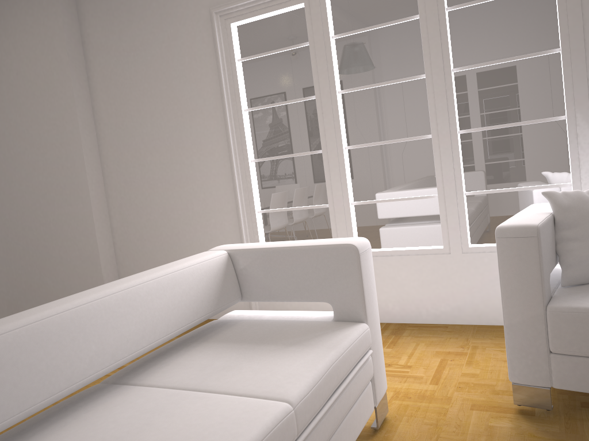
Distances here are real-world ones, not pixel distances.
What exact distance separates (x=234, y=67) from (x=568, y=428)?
3.20 metres

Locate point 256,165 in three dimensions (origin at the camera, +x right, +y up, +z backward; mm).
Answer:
(-305, 353, -4071)

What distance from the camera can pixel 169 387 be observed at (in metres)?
1.71

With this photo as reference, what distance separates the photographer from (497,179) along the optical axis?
10.9 feet

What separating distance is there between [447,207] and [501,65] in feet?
3.14

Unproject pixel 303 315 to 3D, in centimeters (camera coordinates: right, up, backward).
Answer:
(4, -50, -241)

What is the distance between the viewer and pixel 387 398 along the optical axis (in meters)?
2.55

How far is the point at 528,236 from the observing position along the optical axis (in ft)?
7.03

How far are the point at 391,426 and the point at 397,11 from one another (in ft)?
8.54

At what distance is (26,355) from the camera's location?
1.45m

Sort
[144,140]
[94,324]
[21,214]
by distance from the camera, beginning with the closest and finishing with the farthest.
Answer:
[94,324] → [144,140] → [21,214]

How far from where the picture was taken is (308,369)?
5.63 feet

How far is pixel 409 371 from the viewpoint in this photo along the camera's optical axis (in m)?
2.83

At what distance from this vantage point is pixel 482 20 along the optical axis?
3.23 metres

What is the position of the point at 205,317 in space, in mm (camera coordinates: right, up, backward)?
(-379, -459, -2164)

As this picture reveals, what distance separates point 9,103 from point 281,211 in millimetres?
2964

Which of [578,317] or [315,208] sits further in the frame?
[315,208]

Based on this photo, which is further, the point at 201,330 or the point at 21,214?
the point at 21,214

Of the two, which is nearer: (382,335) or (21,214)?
(382,335)

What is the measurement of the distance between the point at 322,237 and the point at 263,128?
3.20ft

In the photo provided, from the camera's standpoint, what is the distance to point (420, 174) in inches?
139

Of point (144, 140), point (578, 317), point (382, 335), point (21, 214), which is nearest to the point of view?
point (578, 317)

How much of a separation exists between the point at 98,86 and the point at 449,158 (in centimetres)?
316
